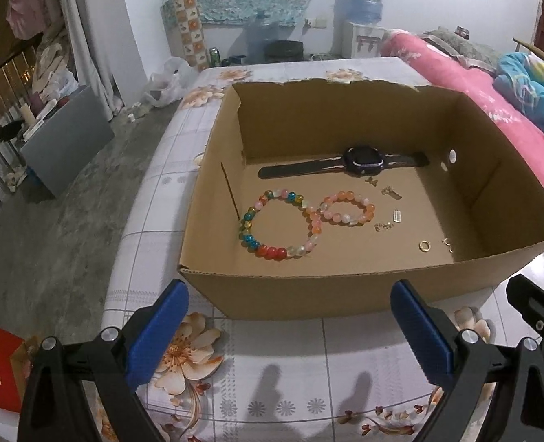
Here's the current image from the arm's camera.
Operator: Any dark watch in view? (yes/no)
Robot: Yes
Operator: Find the flower-patterned tablecloth and give the pixel.
Robot: (278, 380)
Operator: Where in the image do you see an open cardboard box, and how far from the camera (in centimeters)?
Robot: (327, 291), 13.5 cm
